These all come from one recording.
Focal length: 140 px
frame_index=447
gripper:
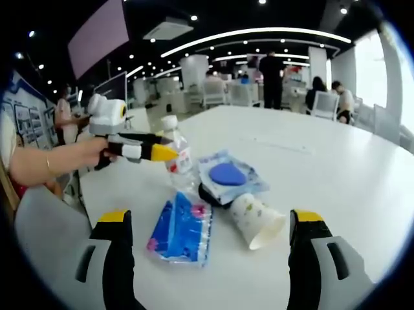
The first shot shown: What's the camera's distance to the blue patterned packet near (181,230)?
about 20.5 centimeters
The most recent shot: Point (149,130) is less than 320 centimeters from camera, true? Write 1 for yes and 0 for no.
1
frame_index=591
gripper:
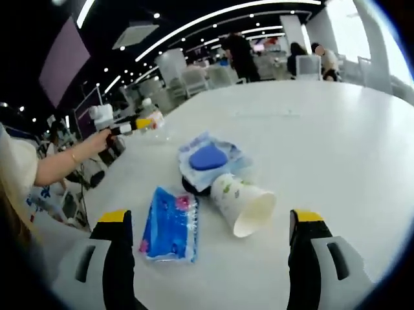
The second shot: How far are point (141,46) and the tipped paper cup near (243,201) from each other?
about 529.0 centimeters
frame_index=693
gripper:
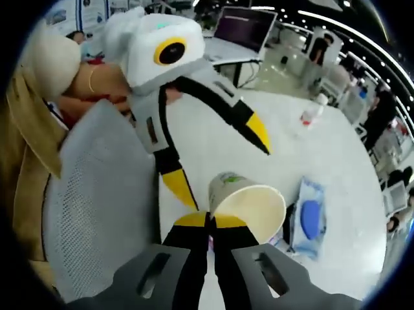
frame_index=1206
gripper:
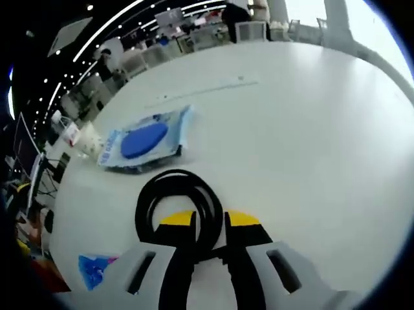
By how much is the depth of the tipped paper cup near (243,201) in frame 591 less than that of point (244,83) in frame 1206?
12.3 centimeters
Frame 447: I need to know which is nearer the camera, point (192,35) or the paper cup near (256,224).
the paper cup near (256,224)
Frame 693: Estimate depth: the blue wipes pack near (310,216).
about 22.5 centimeters
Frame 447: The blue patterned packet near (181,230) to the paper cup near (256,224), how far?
about 12.7 centimeters
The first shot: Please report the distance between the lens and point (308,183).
about 27.0 centimeters
